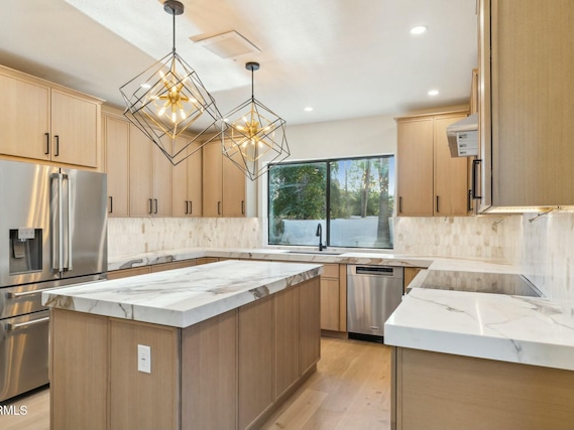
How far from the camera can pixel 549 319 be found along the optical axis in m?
1.43

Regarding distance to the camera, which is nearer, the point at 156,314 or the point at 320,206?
the point at 156,314

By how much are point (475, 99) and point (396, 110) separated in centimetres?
173

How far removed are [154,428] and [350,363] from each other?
2.21 metres

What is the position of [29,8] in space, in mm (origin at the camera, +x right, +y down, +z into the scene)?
(-1556, -1250, 2210)

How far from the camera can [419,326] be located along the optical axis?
1280mm

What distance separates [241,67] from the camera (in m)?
3.16

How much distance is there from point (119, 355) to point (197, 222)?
4.06 metres

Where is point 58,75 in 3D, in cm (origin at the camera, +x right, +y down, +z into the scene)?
(-201, -123, 322)

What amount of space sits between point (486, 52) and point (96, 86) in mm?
3506

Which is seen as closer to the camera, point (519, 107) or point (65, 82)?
point (519, 107)

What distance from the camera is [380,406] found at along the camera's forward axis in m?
2.65

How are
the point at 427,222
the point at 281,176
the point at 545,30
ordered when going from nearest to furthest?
the point at 545,30 → the point at 427,222 → the point at 281,176

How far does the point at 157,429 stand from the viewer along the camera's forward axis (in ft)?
5.28

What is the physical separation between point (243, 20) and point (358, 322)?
3.15m

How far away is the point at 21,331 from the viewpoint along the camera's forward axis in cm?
270

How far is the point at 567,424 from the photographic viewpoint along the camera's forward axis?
112 centimetres

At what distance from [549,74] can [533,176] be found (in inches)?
11.1

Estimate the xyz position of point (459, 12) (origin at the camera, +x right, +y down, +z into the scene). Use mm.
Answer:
(1054, -1240, 2306)

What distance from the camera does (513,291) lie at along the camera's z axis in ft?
7.19

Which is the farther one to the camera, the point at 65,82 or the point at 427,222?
the point at 427,222

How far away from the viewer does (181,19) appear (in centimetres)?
237

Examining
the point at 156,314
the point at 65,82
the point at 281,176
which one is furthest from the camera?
the point at 281,176
